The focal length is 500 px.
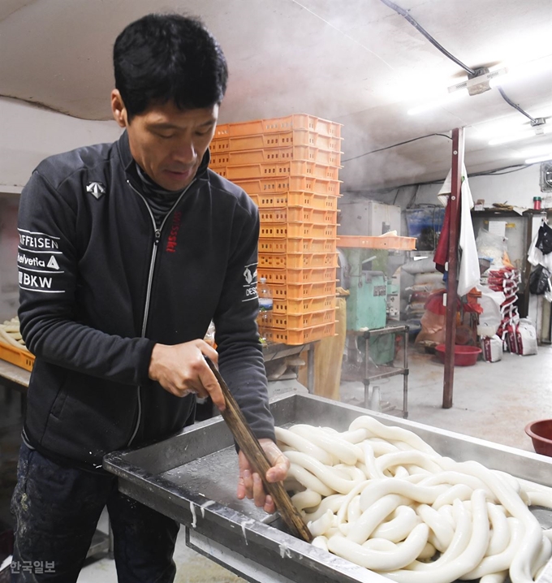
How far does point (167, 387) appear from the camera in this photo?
3.55ft

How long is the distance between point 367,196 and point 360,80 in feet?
16.9

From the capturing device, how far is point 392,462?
52.7 inches

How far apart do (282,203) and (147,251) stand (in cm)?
186

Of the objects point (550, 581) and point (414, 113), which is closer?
point (550, 581)

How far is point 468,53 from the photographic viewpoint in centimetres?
366

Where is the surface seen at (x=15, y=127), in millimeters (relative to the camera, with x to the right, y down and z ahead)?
(-1674, -1058, 3227)

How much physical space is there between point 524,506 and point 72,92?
3345 mm

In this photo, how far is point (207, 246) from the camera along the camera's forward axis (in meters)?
1.31

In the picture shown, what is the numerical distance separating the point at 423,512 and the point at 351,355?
4042 millimetres

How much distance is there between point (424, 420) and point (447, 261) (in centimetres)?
160

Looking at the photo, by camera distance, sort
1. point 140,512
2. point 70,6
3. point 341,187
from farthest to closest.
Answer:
1. point 341,187
2. point 70,6
3. point 140,512

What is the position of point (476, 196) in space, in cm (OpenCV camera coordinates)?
(363, -172, 906)

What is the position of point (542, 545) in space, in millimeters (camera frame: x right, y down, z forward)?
(552, 525, 1037)

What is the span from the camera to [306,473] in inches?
50.6

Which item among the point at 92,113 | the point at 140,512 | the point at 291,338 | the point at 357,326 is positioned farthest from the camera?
the point at 357,326

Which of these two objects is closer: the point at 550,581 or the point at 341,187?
the point at 550,581

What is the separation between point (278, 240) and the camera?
3.04 metres

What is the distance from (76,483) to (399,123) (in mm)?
4970

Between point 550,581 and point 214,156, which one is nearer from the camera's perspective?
point 550,581

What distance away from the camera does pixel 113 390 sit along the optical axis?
1.25 meters

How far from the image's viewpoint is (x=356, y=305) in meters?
4.50

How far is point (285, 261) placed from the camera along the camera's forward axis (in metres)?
3.02
